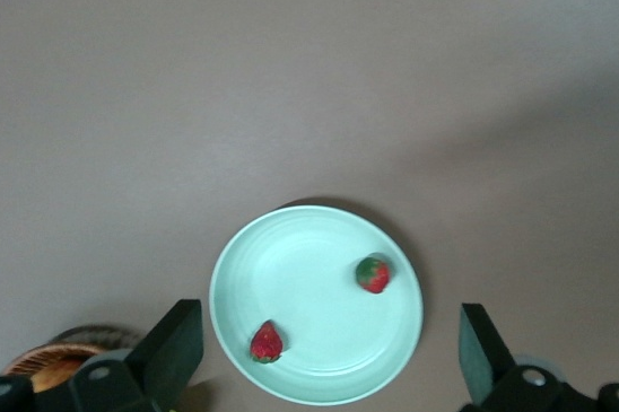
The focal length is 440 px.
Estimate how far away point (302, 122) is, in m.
0.41
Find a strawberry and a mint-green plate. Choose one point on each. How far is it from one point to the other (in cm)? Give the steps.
Strawberry: at (267, 344), depth ≈ 41.4 cm
Mint-green plate: at (284, 271), depth ≈ 42.1 cm
Gap in the image plane ≈ 7.0 cm
Depth gap = 42.1 − 41.4 = 0.7 cm
Straight-line distance = √(gap in the image plane² + depth gap²) = √(7.0² + 0.7²) = 7.0 cm
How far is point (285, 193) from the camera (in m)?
0.42
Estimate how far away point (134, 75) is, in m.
0.41
